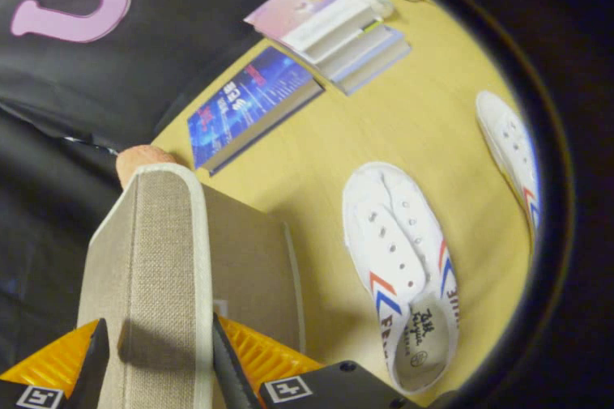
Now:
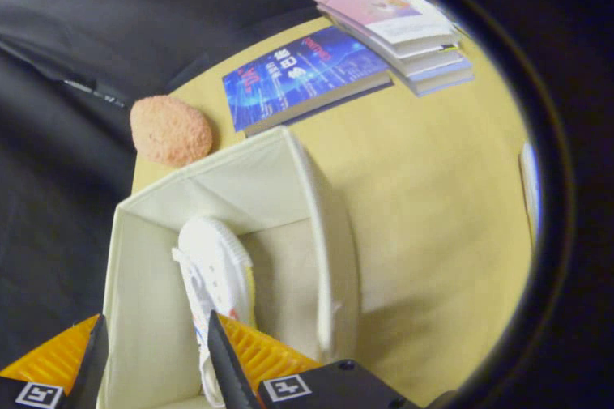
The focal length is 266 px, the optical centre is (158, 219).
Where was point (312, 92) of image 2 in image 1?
[249, 121]
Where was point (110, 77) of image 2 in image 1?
[104, 131]
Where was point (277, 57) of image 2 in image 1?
[226, 91]
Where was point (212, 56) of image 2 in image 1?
[184, 99]
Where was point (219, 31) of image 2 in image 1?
[186, 75]
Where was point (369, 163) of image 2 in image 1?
[305, 175]
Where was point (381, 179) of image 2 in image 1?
[315, 187]
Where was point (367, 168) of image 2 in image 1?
[303, 180]
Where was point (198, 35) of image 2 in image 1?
[169, 81]
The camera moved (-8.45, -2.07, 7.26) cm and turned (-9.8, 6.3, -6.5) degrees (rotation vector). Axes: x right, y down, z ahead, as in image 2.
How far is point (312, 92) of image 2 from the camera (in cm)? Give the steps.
In image 1: (249, 121)
Lens distortion: too large to triangulate
Estimated depth: about 27.4 cm
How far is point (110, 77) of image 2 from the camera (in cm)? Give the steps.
In image 1: (104, 131)
Lens distortion: too large to triangulate
Estimated depth: about 68.1 cm
